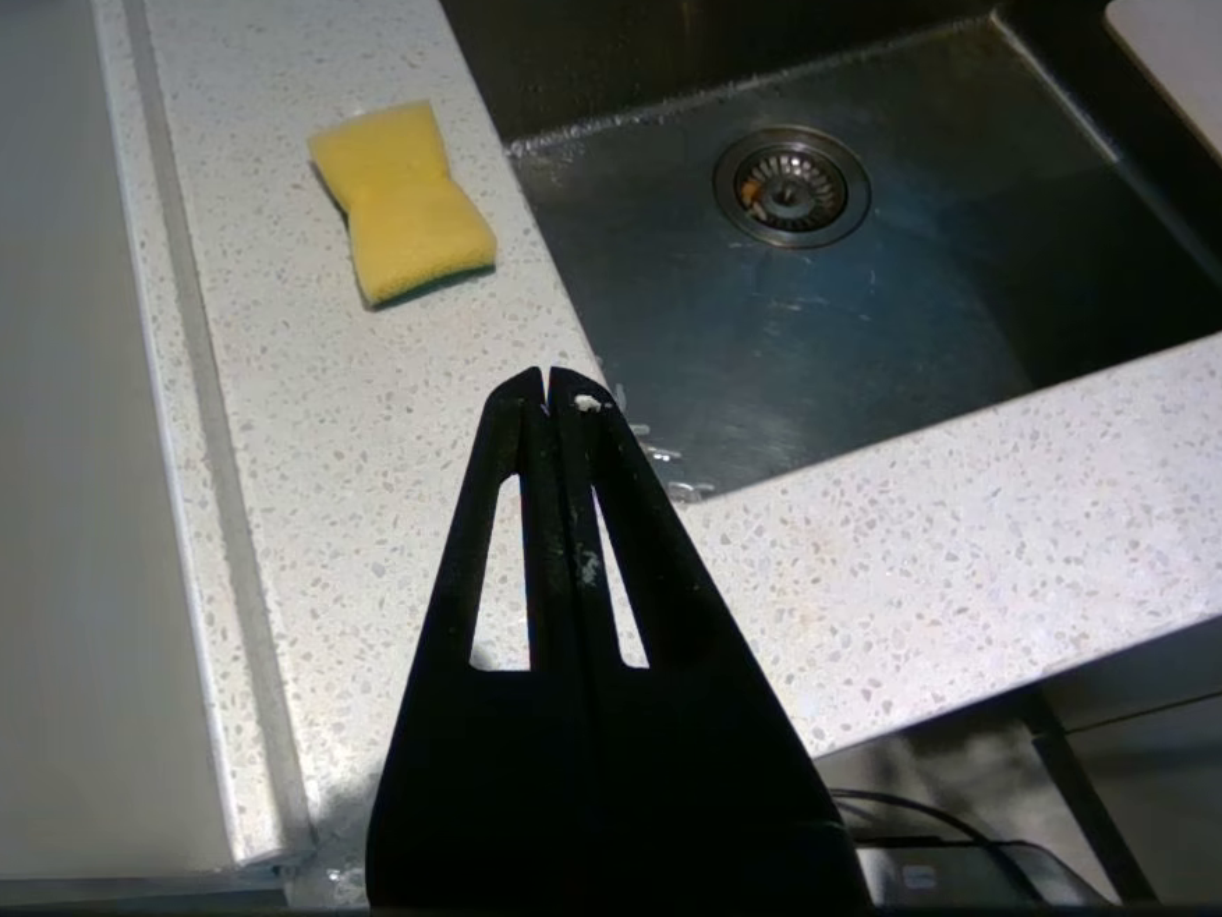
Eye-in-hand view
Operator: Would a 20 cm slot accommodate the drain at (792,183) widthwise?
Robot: Yep.
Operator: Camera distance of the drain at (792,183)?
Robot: 0.699 m.
